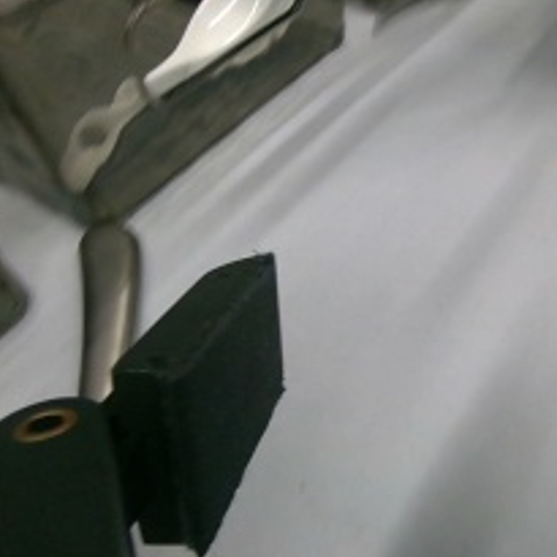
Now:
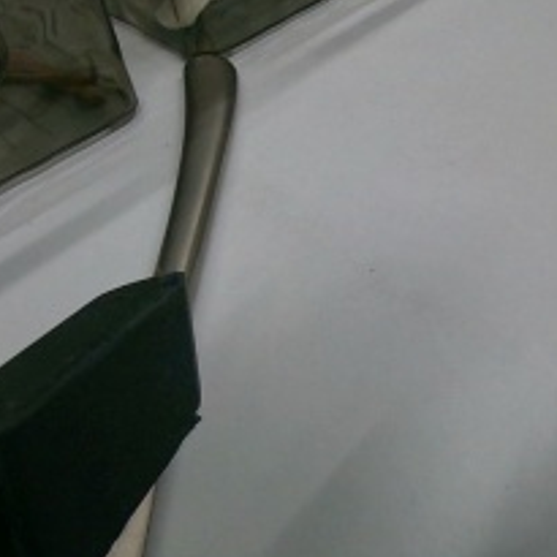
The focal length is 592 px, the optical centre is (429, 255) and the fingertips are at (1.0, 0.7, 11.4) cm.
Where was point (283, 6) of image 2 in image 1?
[186, 147]
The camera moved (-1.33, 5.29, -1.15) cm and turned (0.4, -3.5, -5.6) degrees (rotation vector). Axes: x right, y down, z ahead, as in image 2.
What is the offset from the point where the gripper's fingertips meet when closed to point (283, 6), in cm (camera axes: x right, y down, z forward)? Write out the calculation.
In image 1: (186, 147)
Lens distortion: small
Without the rotation = (186, 147) rotated by (-0.4, 3.5, 5.6) degrees = (239, 133)
Shift in y = 133 − 6 = 127 px
Pixels from centre = 133 − 255 = -122 px
Depth = (focal length × move down − pixels from centre × move ahead) / shift = (592 × 5.29 − (-122) × (-1.15)) / 127 = (3131.68 − 140.3) / 127 = 2991.38 / 127 = 23.6 cm
Right of the camera = (x − centre x) × depth / focal length = (283 − 429) × 23.6 / 592 = -5.8 cm
Down from the camera = (y − centre y) × depth / focal length = (6 − 255) × 23.6 / 592 = -9.9 cm
Offset = (right, down, depth) − fingertips = (-5.8, -9.9, 23.6) − (1.0, 0.7, 11.4) = (-6.8, -10.6, 12.2) cm
Would closing now pinch that exact spot? no
